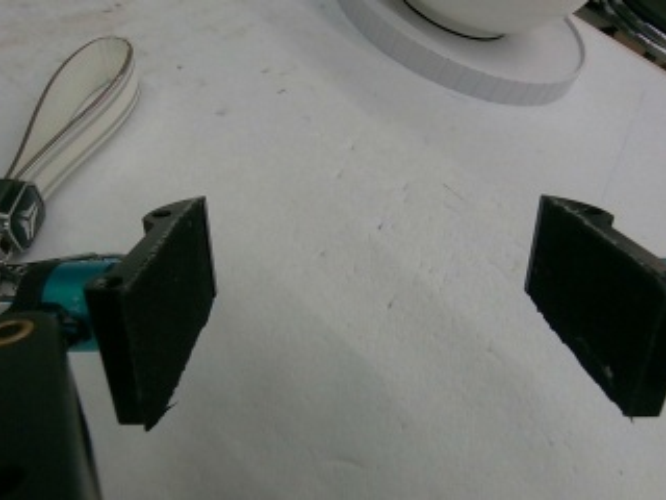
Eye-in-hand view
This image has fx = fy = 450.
Comparing how far the spot at pixel x=386, y=296 and the spot at pixel x=556, y=242 are from the camera, the nearer is the spot at pixel x=556, y=242.
Of the two, the strap at x=75, y=98 and the spot at pixel x=21, y=198, the farther is the strap at x=75, y=98.
From the lens, the spot at pixel x=319, y=303 is about one hundred forty-seven millimetres away.
The spot at pixel x=254, y=276 has a depth from the camera of one hundred forty-six millimetres.
The z-distance from the camera to the spot at pixel x=379, y=88 is two hundred twenty-six millimetres.
The actual distance between the spot at pixel x=386, y=296 and the spot at pixel x=21, y=198 is close to one hundred twelve millimetres.
The depth of the spot at pixel x=377, y=478 is one hundred twenty millimetres.
The estimated distance from the spot at pixel x=377, y=478 to the strap at x=75, y=98 is one hundred fifty-eight millimetres.
